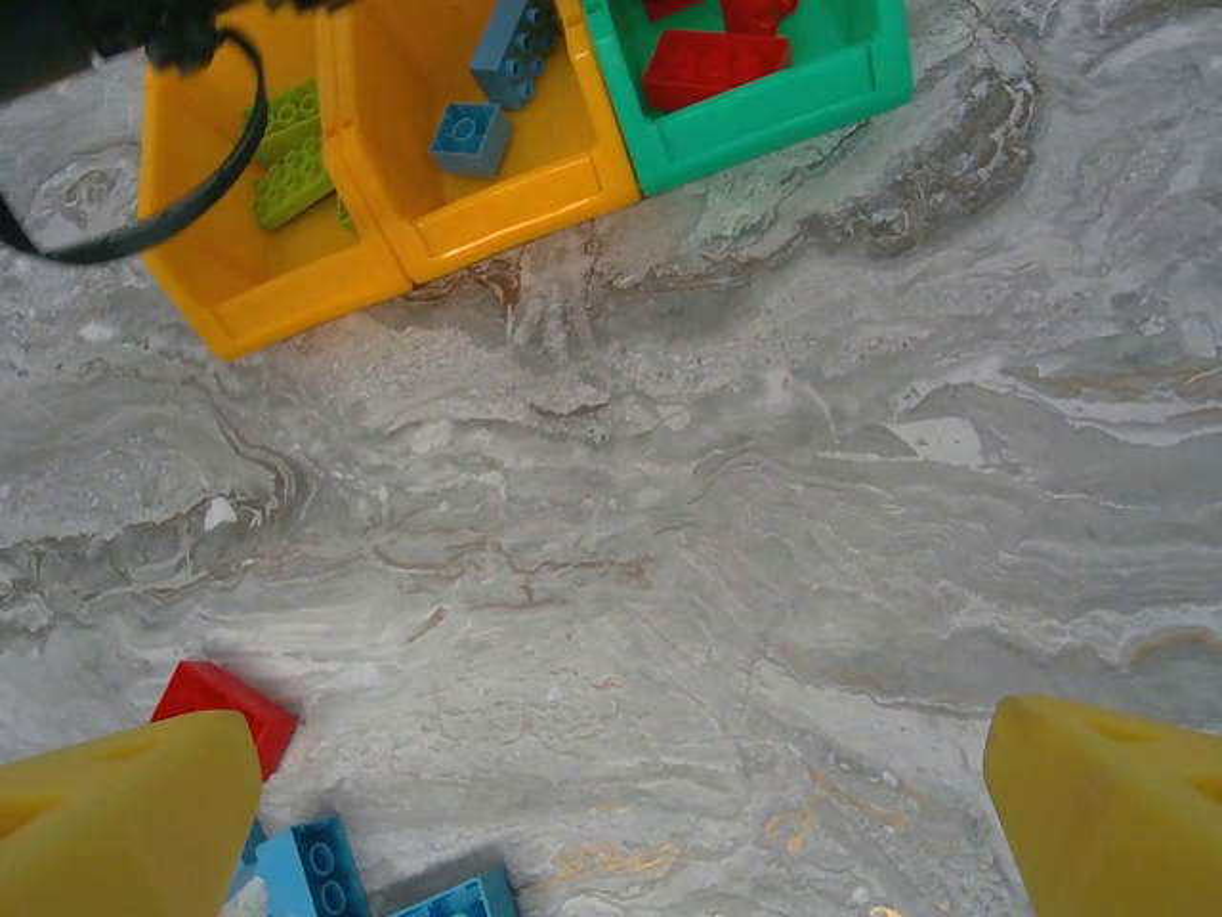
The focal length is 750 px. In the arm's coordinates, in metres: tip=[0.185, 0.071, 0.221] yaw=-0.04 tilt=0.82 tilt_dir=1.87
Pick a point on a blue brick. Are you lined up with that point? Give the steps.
Blue brick: pixel (524, 27)
Spot straight below the gripper: (806, 713)
Error right in the picture ≈ -0.108 m
Error up in the picture ≈ 0.342 m
Picture right, in the arm's axes = (cos(yaw), sin(yaw)) = (cos(-0.04), sin(-0.04)) = (0.999, -0.040)
Picture up, in the arm's axes = (-sin(yaw), cos(yaw)) = (0.040, 0.999)
Move = error right × picture right + error up × picture up = -0.108 × (0.999, -0.040) + 0.342 × (0.040, 0.999) = (-0.094, 0.346) m
New position = tip + move = (0.185, 0.071) + (-0.094, 0.346) = (0.091, 0.417) m
Distance to move = √((-0.094)² + 0.346²) = 0.359 m
Lined up (within 0.02 m)? 0.359 ≥ 0.02, so no
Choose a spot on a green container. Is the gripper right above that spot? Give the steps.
Green container: pixel (850, 71)
Spot straight below the gripper: (806, 713)
Error right in the picture ≈ 0.047 m
Error up in the picture ≈ 0.253 m
Picture right, in the arm's axes = (cos(yaw), sin(yaw)) = (cos(-0.04), sin(-0.04)) = (0.999, -0.040)
Picture up, in the arm's axes = (-sin(yaw), cos(yaw)) = (0.040, 0.999)
Move = error right × picture right + error up × picture up = 0.047 × (0.999, -0.040) + 0.253 × (0.040, 0.999) = (0.057, 0.251) m
New position = tip + move = (0.185, 0.071) + (0.057, 0.251) = (0.242, 0.322) m
Distance to move = √(0.057² + 0.251²) = 0.257 m
Lined up (within 0.02 m)? 0.257 ≥ 0.02, so no
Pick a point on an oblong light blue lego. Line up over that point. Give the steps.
Oblong light blue lego: pixel (472, 134)
Spot straight below the gripper: (806, 713)
Error right in the picture ≈ -0.139 m
Error up in the picture ≈ 0.286 m
Picture right, in the arm's axes = (cos(yaw), sin(yaw)) = (cos(-0.04), sin(-0.04)) = (0.999, -0.040)
Picture up, in the arm's axes = (-sin(yaw), cos(yaw)) = (0.040, 0.999)
Move = error right × picture right + error up × picture up = -0.139 × (0.999, -0.040) + 0.286 × (0.040, 0.999) = (-0.127, 0.291) m
New position = tip + move = (0.185, 0.071) + (-0.127, 0.291) = (0.058, 0.362) m
Distance to move = √((-0.127)² + 0.291²) = 0.318 m
Lined up before moving (within 0.02 m)? 0.318 ≥ 0.02, so no
